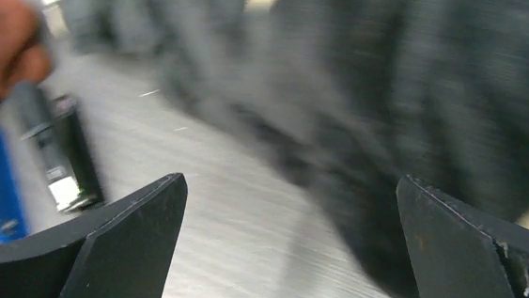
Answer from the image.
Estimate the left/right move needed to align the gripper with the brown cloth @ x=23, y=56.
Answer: Close to 320 millimeters to the left.
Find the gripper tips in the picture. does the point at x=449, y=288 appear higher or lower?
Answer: The point at x=449, y=288 is lower in the picture.
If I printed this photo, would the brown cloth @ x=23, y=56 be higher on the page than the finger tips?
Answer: Yes.
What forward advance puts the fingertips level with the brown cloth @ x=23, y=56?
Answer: Around 269 millimeters forward.
